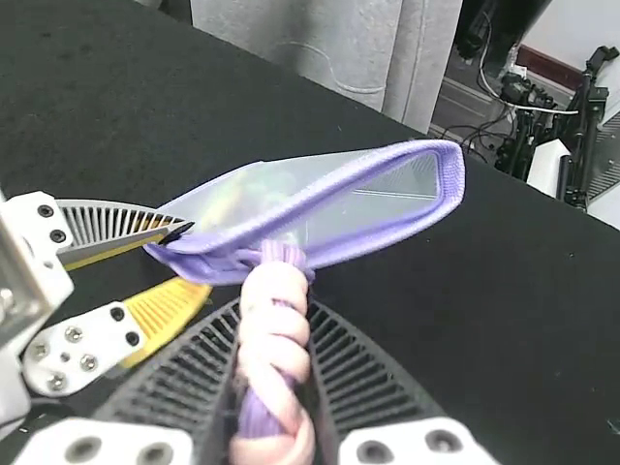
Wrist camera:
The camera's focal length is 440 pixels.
What's the camera depth reading for the spot at <27, 361>?
The range from the camera to the spot at <27, 361> is 5.1 in.
Depth reading at the spot at <480, 184>?
As far as I can tell, the spot at <480, 184> is 15.6 in from the camera.
How far does the spot at <240, 65> lie from the point of view of this shot?
The image puts the spot at <240, 65> at a depth of 16.6 in.
How far does the spot at <244, 325> lie from the point of view of this shot?
The camera sees the spot at <244, 325> at a depth of 4.4 in.
Say how far the spot at <600, 270> is from the spot at <480, 184>.
The Euclidean distance from the spot at <600, 270> to the spot at <480, 184> measures 4.8 in.
Not the pixel distance, the real one: how far is the spot at <27, 361> from the spot at <240, 65>?
The estimated distance from the spot at <240, 65> to the spot at <27, 361> is 13.9 in.
What's the camera depth reading for the spot at <97, 111>?
The spot at <97, 111> sits 15.0 in from the camera.
